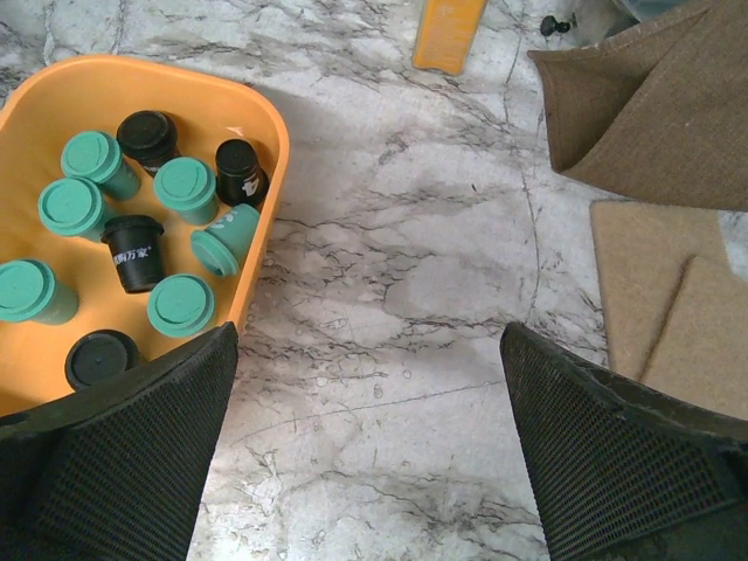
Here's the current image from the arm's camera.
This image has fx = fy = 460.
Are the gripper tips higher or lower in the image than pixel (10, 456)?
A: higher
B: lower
A
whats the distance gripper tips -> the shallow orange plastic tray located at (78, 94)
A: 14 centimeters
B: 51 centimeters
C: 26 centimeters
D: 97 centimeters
C
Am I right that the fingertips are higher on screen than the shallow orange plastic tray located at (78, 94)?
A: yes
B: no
B
